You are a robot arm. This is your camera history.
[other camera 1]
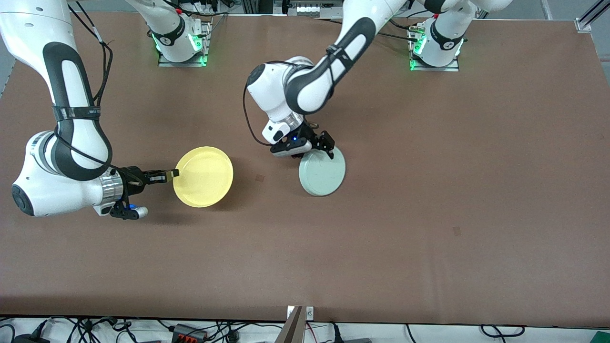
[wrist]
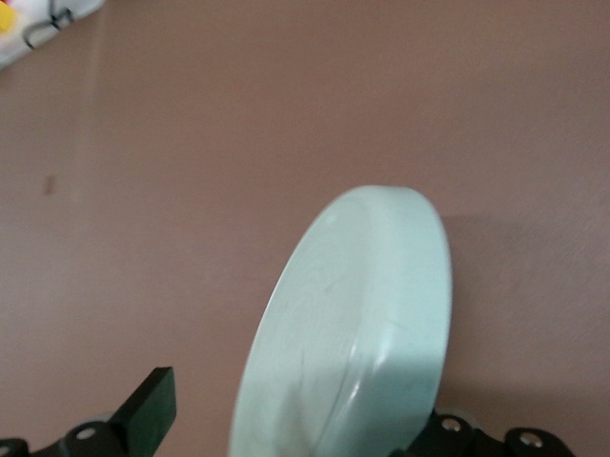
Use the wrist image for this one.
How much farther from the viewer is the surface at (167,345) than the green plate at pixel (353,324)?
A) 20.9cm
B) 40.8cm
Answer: A) 20.9cm
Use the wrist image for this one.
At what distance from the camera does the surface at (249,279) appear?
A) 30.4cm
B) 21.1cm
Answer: A) 30.4cm
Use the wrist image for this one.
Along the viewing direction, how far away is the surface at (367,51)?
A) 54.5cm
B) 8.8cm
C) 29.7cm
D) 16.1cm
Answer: C) 29.7cm
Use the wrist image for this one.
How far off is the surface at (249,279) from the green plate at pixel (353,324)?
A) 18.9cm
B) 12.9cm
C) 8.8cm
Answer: A) 18.9cm
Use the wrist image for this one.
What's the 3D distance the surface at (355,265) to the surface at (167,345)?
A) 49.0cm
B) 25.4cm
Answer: B) 25.4cm
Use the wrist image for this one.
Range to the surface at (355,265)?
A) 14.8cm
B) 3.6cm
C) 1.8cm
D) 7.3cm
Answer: A) 14.8cm
